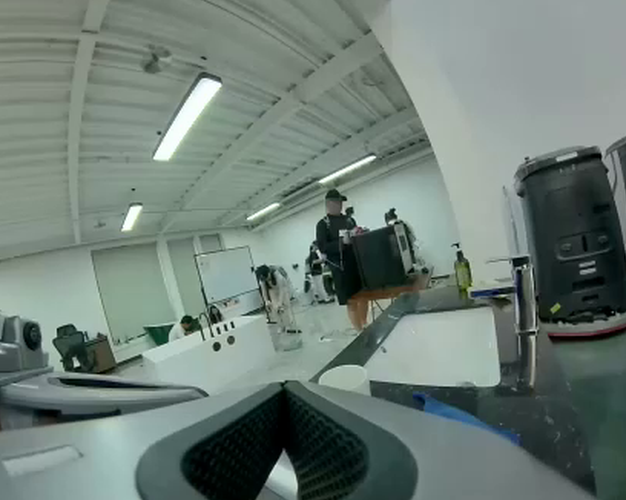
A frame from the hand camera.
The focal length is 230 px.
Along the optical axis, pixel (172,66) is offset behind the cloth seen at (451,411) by 3.9 feet.
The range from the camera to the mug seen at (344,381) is 1.1 feet.
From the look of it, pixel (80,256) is 11.2 feet from the camera.
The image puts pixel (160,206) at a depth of 12.3 feet.
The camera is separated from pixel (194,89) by 4.7 feet.
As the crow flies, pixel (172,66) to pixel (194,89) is 1.3 feet.
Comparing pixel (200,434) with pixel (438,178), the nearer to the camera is pixel (200,434).
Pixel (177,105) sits 6.1 feet from the camera.
